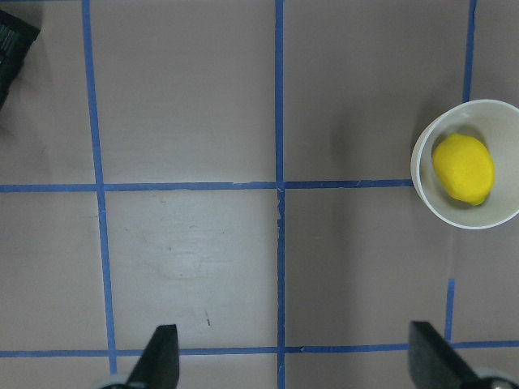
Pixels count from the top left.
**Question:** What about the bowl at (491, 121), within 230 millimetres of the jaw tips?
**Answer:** No

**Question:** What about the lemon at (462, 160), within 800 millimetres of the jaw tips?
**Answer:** Yes

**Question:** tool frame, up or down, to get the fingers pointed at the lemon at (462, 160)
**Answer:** Up

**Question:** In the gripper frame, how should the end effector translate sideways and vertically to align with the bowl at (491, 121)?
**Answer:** 270 millimetres to the right; 117 millimetres up

